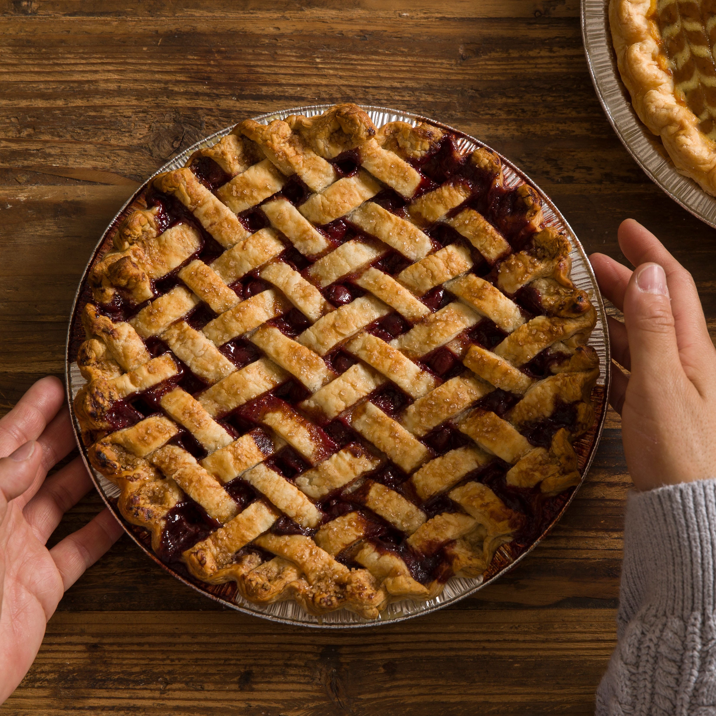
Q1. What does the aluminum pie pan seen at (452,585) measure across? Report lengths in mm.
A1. 249 mm

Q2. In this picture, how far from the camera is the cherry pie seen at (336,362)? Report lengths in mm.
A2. 451 mm

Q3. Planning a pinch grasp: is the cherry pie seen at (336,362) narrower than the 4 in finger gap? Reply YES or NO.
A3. NO

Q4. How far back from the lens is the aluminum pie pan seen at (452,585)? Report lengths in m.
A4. 0.453 m

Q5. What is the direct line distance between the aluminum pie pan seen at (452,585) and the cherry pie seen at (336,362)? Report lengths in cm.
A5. 11.6 cm

